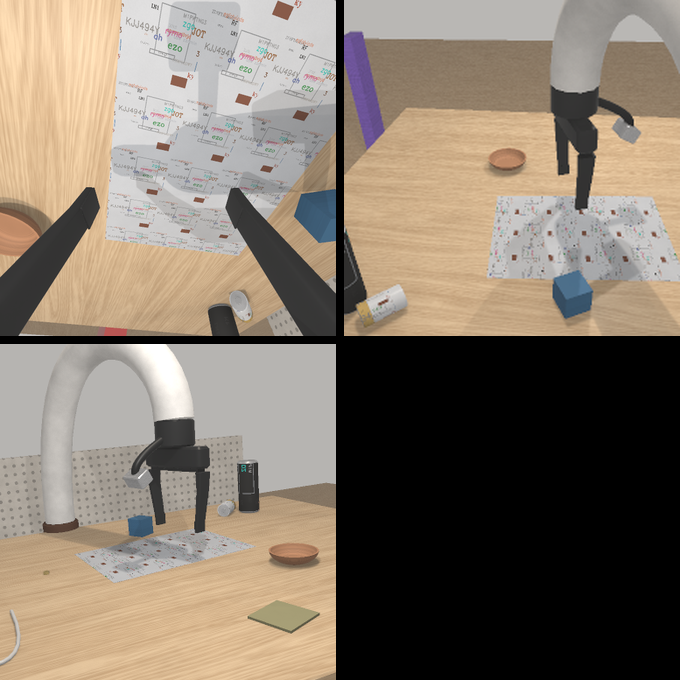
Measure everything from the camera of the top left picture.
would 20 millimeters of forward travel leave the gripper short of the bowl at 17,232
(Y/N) Y
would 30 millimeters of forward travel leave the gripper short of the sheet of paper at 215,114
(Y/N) Y
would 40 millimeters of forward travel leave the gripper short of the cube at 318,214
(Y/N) N
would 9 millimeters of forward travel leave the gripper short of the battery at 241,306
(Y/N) Y
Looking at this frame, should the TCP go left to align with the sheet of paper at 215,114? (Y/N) N
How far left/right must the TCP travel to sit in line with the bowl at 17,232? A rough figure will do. Left by 8 inches
